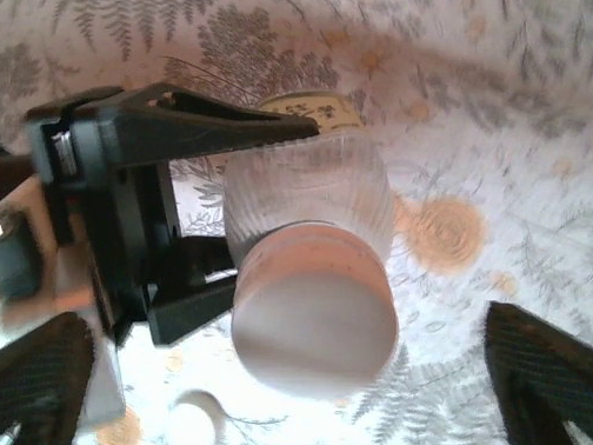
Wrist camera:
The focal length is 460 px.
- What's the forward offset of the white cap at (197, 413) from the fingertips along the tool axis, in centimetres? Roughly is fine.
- About 13 cm.
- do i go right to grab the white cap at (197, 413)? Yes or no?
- no
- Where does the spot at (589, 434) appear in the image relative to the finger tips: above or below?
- Below.
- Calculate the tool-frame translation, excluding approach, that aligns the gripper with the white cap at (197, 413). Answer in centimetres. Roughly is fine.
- 6 cm to the left; 21 cm down.
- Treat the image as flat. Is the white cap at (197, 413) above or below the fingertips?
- Below.
